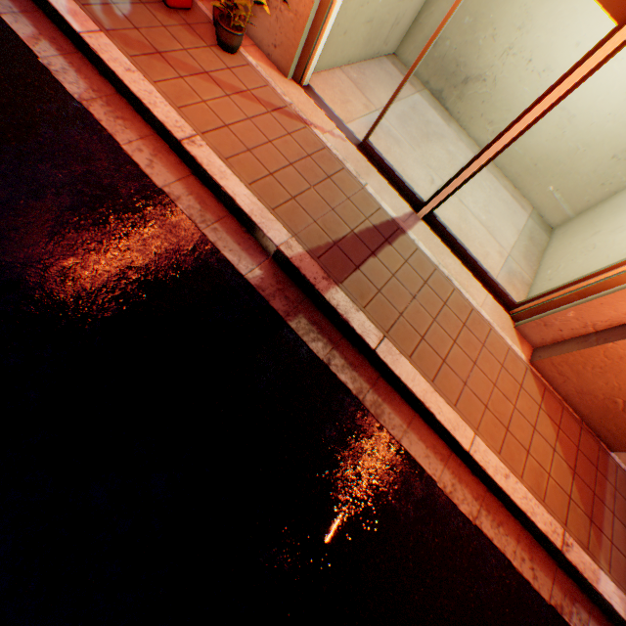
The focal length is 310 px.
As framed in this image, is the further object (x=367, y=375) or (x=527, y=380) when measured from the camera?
(x=527, y=380)

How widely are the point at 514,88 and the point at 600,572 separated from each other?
21.8 feet

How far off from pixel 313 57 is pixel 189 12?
157cm

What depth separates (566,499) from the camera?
3432 millimetres

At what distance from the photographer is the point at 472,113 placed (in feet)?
18.5

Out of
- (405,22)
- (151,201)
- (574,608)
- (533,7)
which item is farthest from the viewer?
(405,22)

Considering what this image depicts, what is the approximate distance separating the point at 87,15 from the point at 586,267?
6295mm

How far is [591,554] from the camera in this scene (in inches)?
129

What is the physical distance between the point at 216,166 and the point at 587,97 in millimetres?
5595

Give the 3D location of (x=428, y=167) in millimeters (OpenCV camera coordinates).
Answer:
(1788, -2241, 4828)

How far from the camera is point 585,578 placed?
314 cm

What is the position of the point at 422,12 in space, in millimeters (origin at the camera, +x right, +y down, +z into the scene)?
(1829, -5045, 5250)

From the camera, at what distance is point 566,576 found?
129 inches

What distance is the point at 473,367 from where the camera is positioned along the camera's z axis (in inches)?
141

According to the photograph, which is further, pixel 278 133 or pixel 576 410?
pixel 576 410

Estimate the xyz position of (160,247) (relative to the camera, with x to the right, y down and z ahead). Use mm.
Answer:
(-1339, -573, 2756)

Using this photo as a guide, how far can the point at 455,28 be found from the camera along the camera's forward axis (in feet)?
16.8

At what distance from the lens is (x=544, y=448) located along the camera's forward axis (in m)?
3.58

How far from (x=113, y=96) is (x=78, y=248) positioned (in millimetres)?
1772

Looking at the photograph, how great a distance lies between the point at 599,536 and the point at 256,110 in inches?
241

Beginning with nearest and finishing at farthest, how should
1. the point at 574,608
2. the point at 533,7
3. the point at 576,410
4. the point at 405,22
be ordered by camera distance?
1. the point at 574,608
2. the point at 576,410
3. the point at 533,7
4. the point at 405,22

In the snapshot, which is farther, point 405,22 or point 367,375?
point 405,22

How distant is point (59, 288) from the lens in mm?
2312
